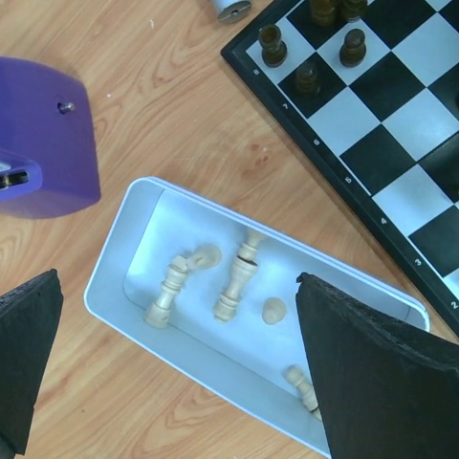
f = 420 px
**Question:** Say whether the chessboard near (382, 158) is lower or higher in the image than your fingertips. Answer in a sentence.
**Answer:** In the image, the chessboard near (382, 158) appears higher than the fingertips.

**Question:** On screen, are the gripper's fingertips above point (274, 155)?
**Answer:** No.

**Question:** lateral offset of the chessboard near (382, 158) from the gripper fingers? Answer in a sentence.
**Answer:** I'd say 124 mm to the right.

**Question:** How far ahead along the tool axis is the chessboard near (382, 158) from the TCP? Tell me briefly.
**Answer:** Looks like 116 mm.

